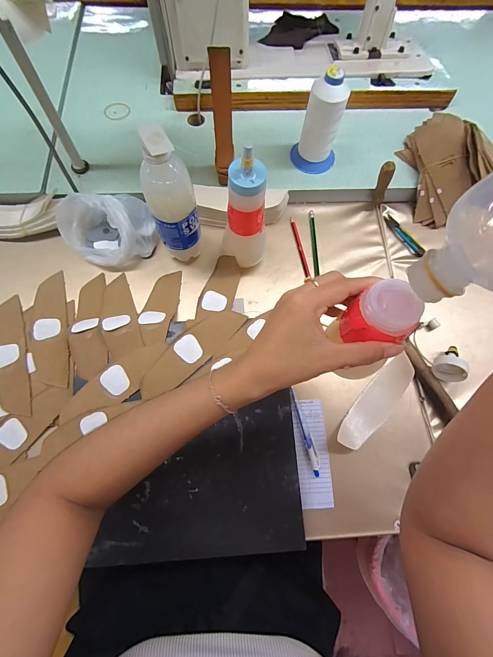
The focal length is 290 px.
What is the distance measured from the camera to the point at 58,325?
17.66 inches

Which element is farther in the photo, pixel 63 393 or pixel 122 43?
pixel 122 43

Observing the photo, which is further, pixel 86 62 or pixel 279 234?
pixel 86 62

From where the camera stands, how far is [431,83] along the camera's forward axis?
0.573 meters

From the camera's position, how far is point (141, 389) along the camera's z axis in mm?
403

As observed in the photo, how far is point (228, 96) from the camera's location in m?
0.374

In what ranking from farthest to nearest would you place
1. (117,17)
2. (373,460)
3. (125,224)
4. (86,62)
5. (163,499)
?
(117,17) > (86,62) > (125,224) > (373,460) > (163,499)

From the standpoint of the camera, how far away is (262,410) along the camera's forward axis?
405mm

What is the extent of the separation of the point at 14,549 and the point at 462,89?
36.85 inches

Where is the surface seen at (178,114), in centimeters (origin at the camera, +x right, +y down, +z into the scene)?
(-13.0, -41.2, 55.9)

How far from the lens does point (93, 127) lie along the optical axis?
0.545 metres

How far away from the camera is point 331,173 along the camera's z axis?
53.0 cm

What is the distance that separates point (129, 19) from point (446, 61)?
69.5 centimetres

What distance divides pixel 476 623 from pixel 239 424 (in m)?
0.270

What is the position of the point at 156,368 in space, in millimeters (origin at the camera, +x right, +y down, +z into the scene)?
(-128, 57, 413)

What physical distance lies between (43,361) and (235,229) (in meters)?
0.344

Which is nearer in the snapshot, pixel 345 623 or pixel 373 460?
pixel 373 460

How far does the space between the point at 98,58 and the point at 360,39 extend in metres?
0.533

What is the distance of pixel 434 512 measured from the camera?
0.259m

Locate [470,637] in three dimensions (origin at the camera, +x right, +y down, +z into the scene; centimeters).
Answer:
(15.2, 21.0, 19.7)

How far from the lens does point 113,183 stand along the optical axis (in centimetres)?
51.1

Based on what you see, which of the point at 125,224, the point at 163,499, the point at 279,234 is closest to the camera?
the point at 163,499

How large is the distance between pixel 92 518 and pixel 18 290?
0.390 meters
